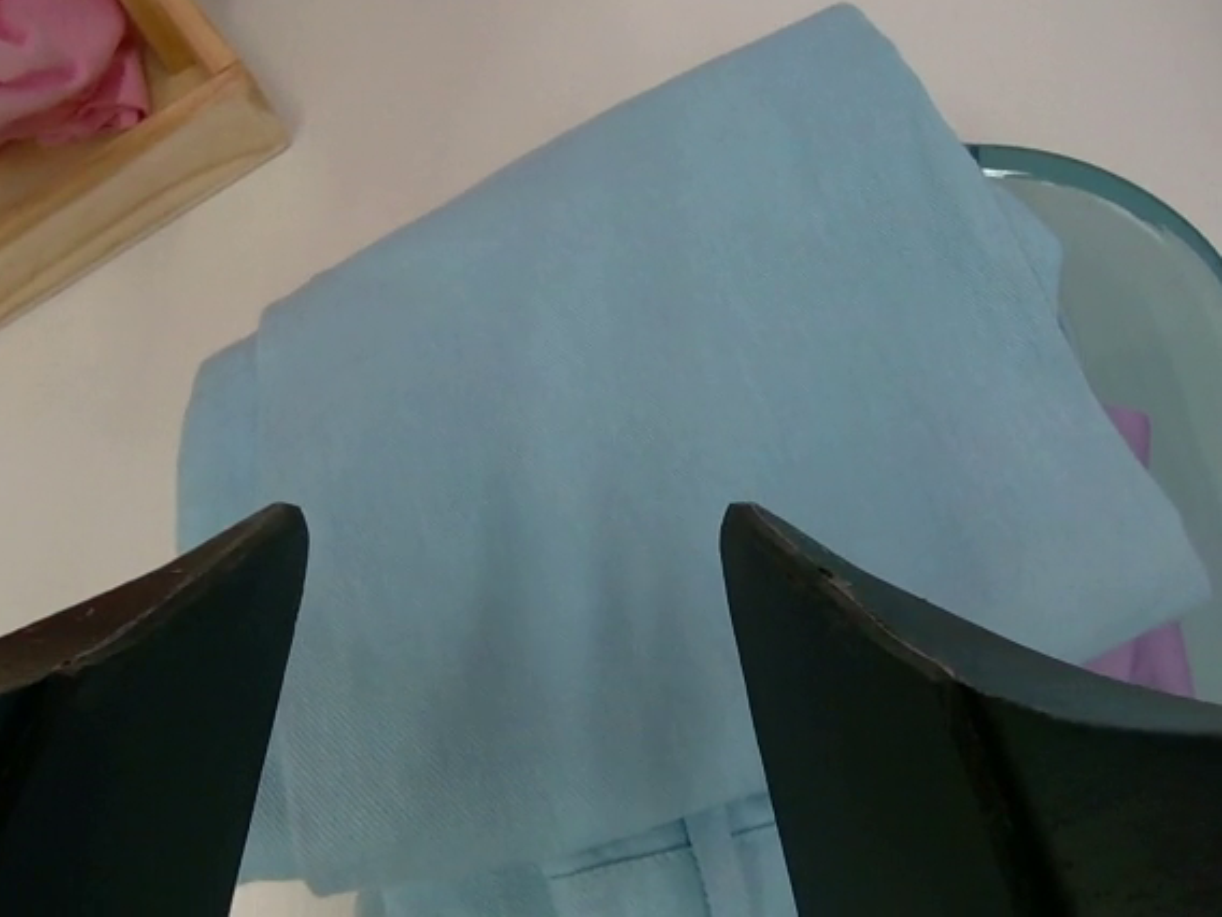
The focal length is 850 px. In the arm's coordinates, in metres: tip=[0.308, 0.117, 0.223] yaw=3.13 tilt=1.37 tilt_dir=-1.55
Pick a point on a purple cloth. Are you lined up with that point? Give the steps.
Purple cloth: at (1152, 659)
Where the gripper would land if lowered vertically: (565, 642)
Error right in the picture ≈ 0.182 m
Error up in the picture ≈ 0.003 m
Picture right, in the arm's axes = (cos(yaw), sin(yaw)) = (cos(3.13), sin(3.13)) = (-1.000, 0.012)
Picture up, in the arm's axes = (-sin(yaw), cos(yaw)) = (-0.012, -1.000)
Move = error right · picture right + error up · picture up = 0.182 · (-1.000, 0.012) + 0.003 · (-0.012, -1.000) = (-0.182, -0.001) m
Goal = tip + move = (0.308, 0.117) + (-0.182, -0.001) = (0.126, 0.116) m
Distance to move = √((-0.182)² + (-0.001)²) = 0.182 m
Lined up (within 0.02 m)? 0.182 ≥ 0.02, so no
